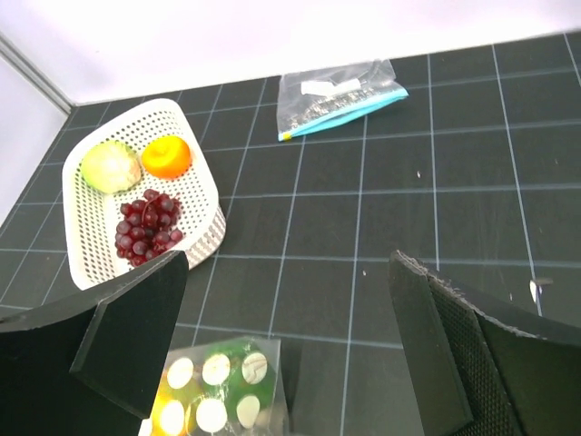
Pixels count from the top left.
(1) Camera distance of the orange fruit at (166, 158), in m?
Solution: Roughly 0.615 m.
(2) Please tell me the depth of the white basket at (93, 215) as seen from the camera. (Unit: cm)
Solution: Roughly 61.8 cm.
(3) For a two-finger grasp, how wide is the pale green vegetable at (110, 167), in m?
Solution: Roughly 0.096 m.
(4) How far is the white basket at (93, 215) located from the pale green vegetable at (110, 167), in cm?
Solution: Roughly 8.9 cm.
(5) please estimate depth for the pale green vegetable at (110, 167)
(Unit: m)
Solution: Roughly 0.614 m.
